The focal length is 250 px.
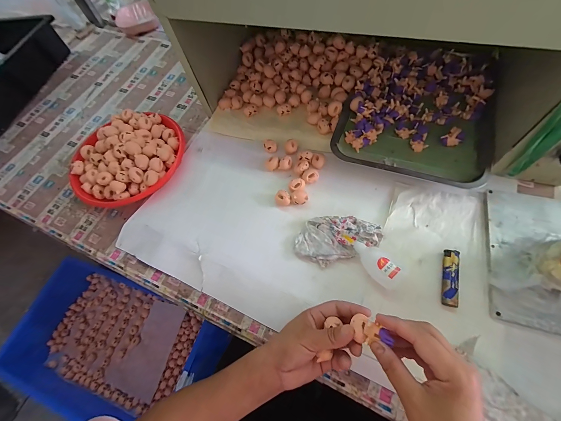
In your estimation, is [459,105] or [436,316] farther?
[459,105]

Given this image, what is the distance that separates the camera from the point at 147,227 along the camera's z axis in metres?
0.46

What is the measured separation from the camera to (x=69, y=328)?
3.153ft

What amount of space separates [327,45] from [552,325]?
0.60 m

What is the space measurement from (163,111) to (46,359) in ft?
3.35

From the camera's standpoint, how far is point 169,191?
49.5cm

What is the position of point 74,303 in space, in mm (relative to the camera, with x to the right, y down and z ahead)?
(-822, 371, 998)

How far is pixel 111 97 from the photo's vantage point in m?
0.67

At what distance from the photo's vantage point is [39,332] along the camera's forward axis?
92.8 centimetres

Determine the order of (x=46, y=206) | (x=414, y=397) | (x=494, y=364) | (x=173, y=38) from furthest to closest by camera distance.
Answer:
1. (x=46, y=206)
2. (x=173, y=38)
3. (x=494, y=364)
4. (x=414, y=397)

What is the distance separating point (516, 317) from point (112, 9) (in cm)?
120.8

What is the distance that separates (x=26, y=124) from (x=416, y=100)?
0.97 metres

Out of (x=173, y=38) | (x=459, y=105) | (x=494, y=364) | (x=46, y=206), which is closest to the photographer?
(x=494, y=364)

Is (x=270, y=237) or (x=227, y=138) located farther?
(x=227, y=138)

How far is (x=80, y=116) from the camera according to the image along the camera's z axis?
0.65 m

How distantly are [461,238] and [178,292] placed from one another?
1.519 feet

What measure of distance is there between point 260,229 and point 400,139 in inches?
12.27

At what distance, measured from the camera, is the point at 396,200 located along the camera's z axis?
16.98 inches

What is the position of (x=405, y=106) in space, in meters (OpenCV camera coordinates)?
(0.236, -0.195, 0.473)

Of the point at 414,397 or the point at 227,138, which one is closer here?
the point at 414,397

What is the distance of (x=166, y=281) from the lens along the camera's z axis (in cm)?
42.4

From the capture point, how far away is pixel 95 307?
0.96m

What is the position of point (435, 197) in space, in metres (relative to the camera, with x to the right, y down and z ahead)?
(0.265, -0.023, 0.427)
